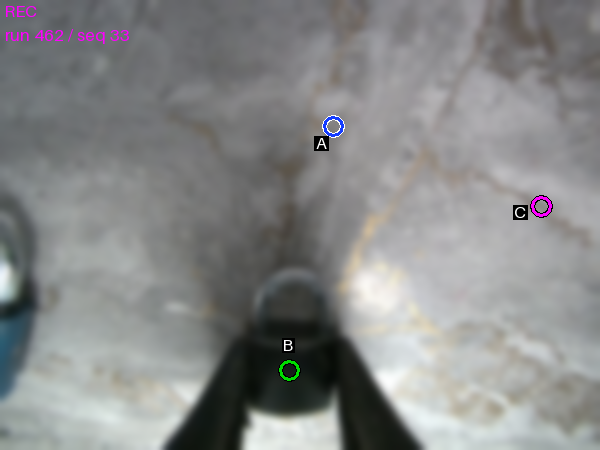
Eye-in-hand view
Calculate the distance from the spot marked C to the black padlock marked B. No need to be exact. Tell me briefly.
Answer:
Looks like 102 mm.
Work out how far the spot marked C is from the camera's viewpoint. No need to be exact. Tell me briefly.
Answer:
About 91 mm from the camera.
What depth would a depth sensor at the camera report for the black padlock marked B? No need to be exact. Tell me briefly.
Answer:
Maybe 84 mm.
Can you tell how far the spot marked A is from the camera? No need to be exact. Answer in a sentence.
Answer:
The depth is 79 mm.
